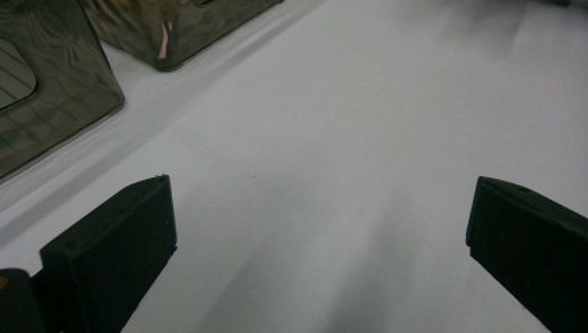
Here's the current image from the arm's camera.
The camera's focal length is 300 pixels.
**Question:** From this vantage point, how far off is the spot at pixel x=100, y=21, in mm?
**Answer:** 201

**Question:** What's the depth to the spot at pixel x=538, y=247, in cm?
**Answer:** 6.6

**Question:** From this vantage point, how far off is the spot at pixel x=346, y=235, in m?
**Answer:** 0.141

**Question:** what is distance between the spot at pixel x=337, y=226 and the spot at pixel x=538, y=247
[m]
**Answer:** 0.085

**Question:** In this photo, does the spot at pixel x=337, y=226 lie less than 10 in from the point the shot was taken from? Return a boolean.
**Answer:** True

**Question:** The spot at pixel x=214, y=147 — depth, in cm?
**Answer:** 16.7

